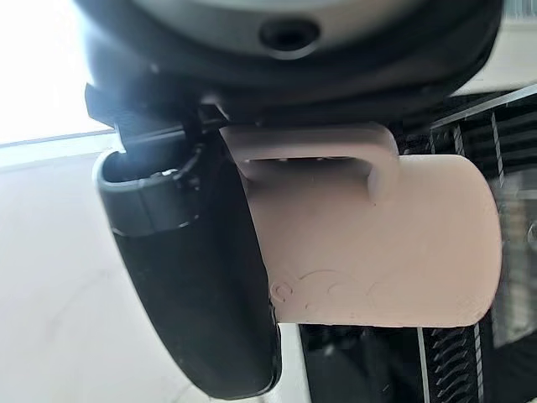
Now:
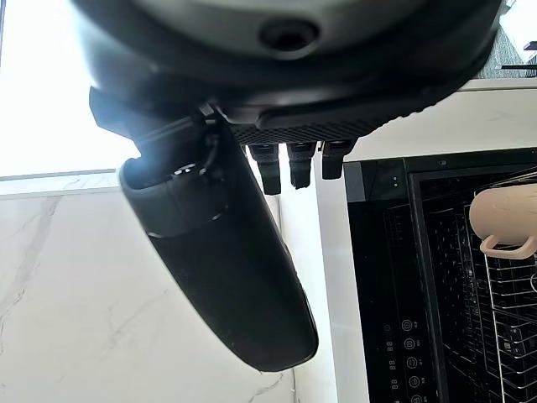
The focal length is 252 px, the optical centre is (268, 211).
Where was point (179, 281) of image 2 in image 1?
on the gripper
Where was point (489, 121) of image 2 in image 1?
hidden
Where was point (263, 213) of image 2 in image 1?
on the gripper
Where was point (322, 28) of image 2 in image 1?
on the gripper
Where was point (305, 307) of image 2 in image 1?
on the gripper
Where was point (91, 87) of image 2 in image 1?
on the gripper
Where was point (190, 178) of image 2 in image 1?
on the gripper
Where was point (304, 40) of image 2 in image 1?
on the gripper
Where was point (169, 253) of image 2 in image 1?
on the gripper
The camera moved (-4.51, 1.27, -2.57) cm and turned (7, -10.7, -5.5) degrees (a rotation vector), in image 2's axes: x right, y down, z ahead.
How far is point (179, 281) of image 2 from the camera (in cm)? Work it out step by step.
Same point in image 1: it moves with the camera, so can't triangulate
Depth by eye ≈ 6.1 cm
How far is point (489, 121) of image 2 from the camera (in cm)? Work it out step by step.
Same point in image 1: hidden, so can't triangulate
Depth by eye ≈ 36.4 cm
